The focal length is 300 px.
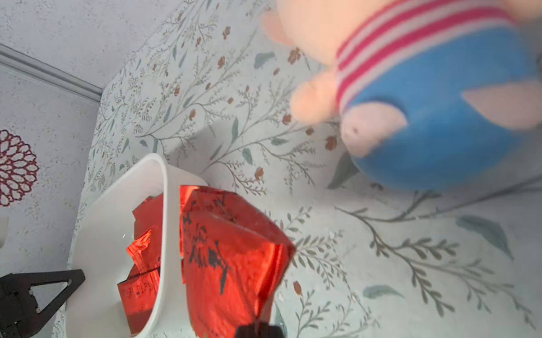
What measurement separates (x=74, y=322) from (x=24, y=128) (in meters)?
0.555

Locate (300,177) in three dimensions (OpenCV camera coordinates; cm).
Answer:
(2.4, 0.6, 25.0)

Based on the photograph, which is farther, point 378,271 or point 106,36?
point 106,36

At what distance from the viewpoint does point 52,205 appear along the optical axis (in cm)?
70.6

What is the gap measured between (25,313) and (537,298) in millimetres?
438

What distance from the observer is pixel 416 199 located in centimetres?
18.4

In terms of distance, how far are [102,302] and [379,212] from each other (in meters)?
0.388

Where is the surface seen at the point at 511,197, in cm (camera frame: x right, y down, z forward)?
(11.8, 1.3, 15.5)

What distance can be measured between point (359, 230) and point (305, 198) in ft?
0.168

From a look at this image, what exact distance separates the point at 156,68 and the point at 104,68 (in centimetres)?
31.2

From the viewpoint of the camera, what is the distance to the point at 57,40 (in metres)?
0.665

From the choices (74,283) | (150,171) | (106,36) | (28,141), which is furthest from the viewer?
(28,141)

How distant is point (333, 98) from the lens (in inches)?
6.76

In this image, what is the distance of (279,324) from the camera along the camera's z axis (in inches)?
8.99

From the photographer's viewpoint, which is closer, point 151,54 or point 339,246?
point 339,246

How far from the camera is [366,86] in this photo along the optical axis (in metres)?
0.148

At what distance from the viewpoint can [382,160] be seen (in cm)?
14.7

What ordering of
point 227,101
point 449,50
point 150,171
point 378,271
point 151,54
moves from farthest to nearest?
point 151,54, point 227,101, point 150,171, point 378,271, point 449,50

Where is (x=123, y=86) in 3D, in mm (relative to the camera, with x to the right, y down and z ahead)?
(-319, -166, 645)

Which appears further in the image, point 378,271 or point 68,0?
point 68,0

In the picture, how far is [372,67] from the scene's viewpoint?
0.476 ft

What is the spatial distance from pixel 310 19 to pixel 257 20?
0.658ft

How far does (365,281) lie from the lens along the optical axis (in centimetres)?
19.2
